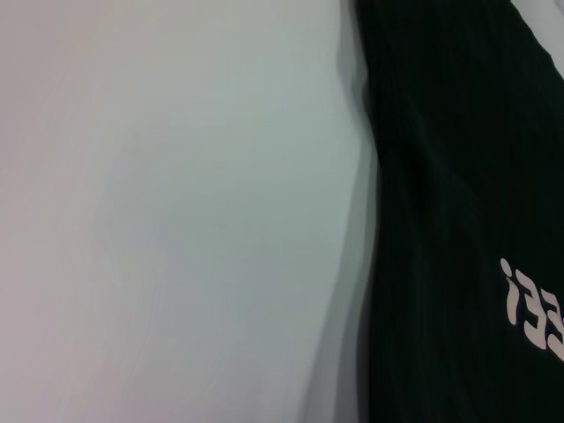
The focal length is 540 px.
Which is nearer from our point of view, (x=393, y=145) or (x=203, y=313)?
(x=203, y=313)

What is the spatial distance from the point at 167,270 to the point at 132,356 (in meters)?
0.030

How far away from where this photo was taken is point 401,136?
0.297m

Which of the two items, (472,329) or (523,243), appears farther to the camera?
(523,243)

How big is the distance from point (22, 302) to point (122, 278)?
0.029 metres

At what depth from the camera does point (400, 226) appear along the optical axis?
0.271 meters

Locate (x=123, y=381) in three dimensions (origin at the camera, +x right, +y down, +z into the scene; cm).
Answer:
(-4.1, 4.5, 14.6)

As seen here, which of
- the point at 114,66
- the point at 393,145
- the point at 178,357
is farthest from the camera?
the point at 393,145

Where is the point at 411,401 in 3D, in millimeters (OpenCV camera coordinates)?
(56, 77, 224)

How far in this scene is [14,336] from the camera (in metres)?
0.130

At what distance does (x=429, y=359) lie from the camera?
25.0cm

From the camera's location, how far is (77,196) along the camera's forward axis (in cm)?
15.5

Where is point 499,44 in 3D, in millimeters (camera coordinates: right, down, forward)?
(230, -176, 560)

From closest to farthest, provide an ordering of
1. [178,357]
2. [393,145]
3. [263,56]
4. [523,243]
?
1. [178,357]
2. [263,56]
3. [393,145]
4. [523,243]

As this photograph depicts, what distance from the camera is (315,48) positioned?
11.50 inches

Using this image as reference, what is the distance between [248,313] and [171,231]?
0.040 metres

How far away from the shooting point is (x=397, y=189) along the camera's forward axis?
28.2 cm

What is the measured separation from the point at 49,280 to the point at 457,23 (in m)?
0.448

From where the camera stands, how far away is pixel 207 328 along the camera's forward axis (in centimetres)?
17.2

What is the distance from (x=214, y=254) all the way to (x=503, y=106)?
15.82 inches

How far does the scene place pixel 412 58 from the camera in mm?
377

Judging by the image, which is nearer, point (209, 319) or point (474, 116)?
point (209, 319)

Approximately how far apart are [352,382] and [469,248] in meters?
0.148
